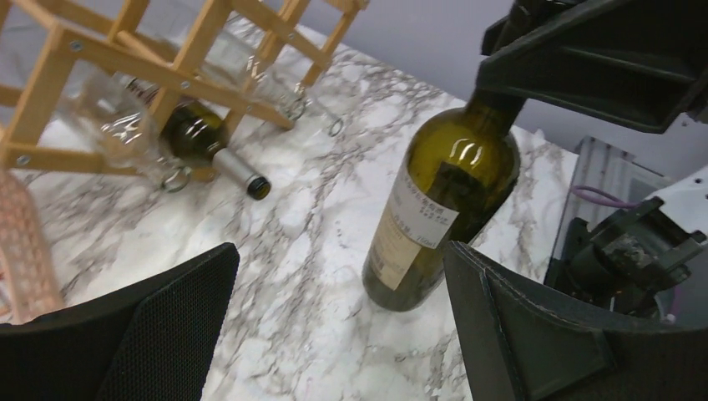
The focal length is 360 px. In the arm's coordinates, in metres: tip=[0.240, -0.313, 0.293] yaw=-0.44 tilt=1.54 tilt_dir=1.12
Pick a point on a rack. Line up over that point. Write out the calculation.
Rack: at (123, 52)
Going straight down, the gripper lands at: (311, 391)
Offset right in the image ≈ -0.182 m
Offset up in the image ≈ 0.213 m
Image right, in the arm's axes = (cos(yaw), sin(yaw)) = (cos(-0.44), sin(-0.44)) = (0.905, -0.426)
Image up, in the arm's axes = (-sin(yaw), cos(yaw)) = (0.426, 0.905)
Move = offset right * image right + offset up * image up = -0.182 * (0.905, -0.426) + 0.213 * (0.426, 0.905) = (-0.074, 0.270) m
Target = tip + move = (0.240, -0.313) + (-0.074, 0.270) = (0.166, -0.043) m
Distance to move = sqrt((-0.074)^2 + 0.270^2) = 0.280 m
Lined up before the move (within 0.02 m)? 0.280 >= 0.02, so no
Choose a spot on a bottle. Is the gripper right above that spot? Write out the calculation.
Bottle: at (195, 135)
Going straight down, the gripper lands at: (311, 391)
Offset right in the image ≈ -0.152 m
Offset up in the image ≈ 0.239 m
Image right, in the arm's axes = (cos(yaw), sin(yaw)) = (cos(-0.44), sin(-0.44)) = (0.905, -0.426)
Image up, in the arm's axes = (-sin(yaw), cos(yaw)) = (0.426, 0.905)
Move = offset right * image right + offset up * image up = -0.152 * (0.905, -0.426) + 0.239 * (0.426, 0.905) = (-0.036, 0.281) m
Target = tip + move = (0.240, -0.313) + (-0.036, 0.281) = (0.204, -0.032) m
Distance to move = sqrt((-0.036)^2 + 0.281^2) = 0.283 m
Lined up (within 0.02 m)? 0.283 >= 0.02, so no
